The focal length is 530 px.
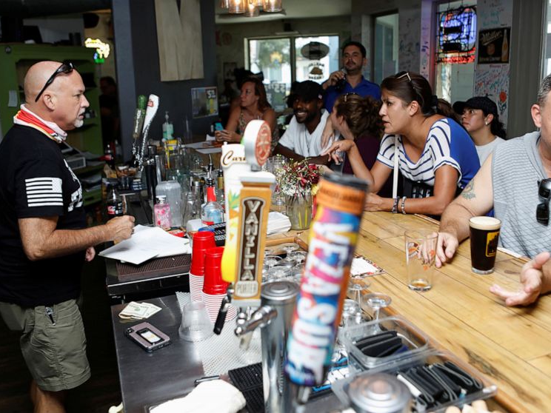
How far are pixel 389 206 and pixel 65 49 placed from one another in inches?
205

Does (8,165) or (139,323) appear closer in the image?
(139,323)

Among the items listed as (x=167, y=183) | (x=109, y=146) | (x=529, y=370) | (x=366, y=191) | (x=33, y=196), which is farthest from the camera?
(x=109, y=146)

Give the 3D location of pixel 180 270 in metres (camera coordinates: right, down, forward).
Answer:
(-0.39, 0.26, 2.19)

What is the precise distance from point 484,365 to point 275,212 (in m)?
1.53

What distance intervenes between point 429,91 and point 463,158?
1.44 feet

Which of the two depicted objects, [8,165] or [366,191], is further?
[8,165]

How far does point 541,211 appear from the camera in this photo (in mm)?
2034

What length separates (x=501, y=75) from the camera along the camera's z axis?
5.49 metres

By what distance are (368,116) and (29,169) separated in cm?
227

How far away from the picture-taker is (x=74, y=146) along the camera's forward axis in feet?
23.7

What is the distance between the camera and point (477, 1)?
5.81 metres

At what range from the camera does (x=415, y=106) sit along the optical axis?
9.71 feet

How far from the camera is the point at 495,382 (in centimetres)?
117

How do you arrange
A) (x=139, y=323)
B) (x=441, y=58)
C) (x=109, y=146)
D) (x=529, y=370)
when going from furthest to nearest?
1. (x=441, y=58)
2. (x=109, y=146)
3. (x=139, y=323)
4. (x=529, y=370)

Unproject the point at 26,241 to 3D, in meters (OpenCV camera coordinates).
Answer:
(-0.97, 0.14, 2.13)

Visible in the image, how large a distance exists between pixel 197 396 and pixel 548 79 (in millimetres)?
1679

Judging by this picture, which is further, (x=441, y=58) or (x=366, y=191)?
(x=441, y=58)

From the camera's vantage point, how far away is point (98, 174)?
22.9ft

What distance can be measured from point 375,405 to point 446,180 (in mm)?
2219

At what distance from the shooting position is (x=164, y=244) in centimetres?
246

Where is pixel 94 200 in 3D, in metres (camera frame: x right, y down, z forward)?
(-2.27, -0.08, 6.81)

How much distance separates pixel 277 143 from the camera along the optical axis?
4.72 metres
